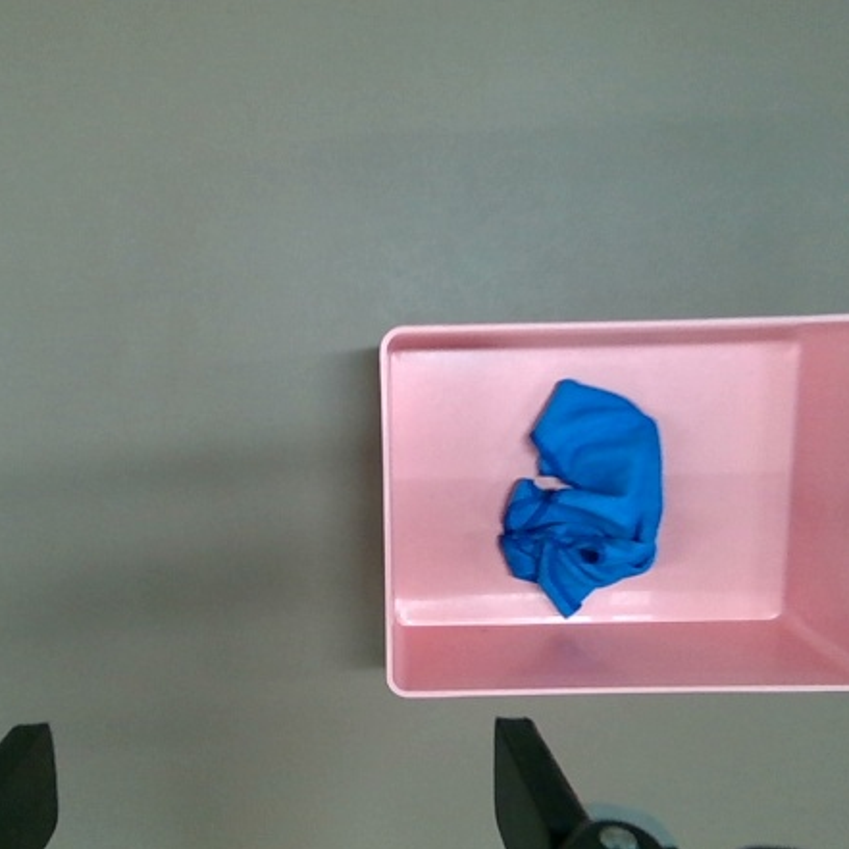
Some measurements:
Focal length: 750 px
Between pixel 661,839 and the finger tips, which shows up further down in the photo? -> pixel 661,839
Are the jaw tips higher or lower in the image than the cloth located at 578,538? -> lower
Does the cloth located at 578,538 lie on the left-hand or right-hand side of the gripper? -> right
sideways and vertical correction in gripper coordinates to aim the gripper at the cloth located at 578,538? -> 7.7 in right, 1.4 in down
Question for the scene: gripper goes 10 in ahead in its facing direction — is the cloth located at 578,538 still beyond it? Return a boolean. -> true
